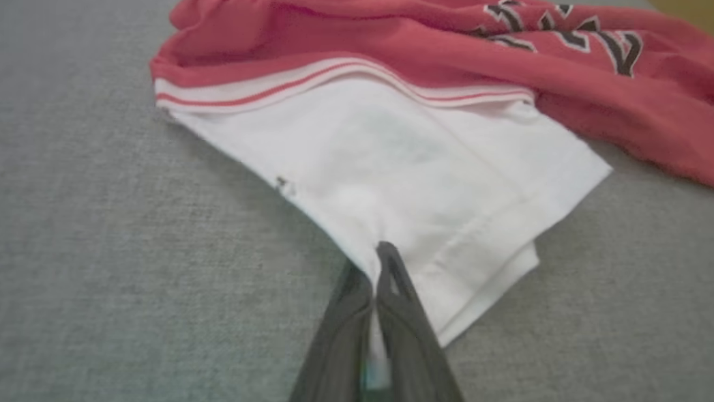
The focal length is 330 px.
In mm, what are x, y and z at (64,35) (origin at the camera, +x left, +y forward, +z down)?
(127, 148, -72)

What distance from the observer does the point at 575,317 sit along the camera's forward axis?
0.324ft

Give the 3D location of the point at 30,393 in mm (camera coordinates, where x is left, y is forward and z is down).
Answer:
(70, 67, 41)

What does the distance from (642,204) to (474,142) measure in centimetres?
8.3

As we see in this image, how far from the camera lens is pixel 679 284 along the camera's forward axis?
11.3 cm

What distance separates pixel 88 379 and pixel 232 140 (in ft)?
0.254

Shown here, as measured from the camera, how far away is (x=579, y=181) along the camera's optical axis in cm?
10.9

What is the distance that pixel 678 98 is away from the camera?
0.164 m

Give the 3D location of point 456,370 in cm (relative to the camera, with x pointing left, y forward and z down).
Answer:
(-2.6, 8.4, 4.5)

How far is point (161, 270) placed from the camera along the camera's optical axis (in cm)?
8.8

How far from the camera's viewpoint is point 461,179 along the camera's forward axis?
0.107 meters

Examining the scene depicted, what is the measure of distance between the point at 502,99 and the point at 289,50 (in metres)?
0.090

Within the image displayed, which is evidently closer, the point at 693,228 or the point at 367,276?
the point at 367,276

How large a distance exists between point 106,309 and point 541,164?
0.451 ft

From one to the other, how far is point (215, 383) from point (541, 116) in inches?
5.67

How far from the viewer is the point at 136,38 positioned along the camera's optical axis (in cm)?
15.4

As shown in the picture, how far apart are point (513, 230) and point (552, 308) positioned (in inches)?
1.18

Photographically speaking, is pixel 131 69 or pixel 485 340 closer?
pixel 485 340

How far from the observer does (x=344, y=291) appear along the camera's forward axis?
0.272 ft

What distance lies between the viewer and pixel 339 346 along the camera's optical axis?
0.066m

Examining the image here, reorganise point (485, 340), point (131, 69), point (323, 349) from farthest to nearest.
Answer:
point (131, 69) → point (485, 340) → point (323, 349)

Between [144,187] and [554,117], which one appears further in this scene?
[554,117]

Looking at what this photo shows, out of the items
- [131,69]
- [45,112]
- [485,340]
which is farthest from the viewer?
[131,69]
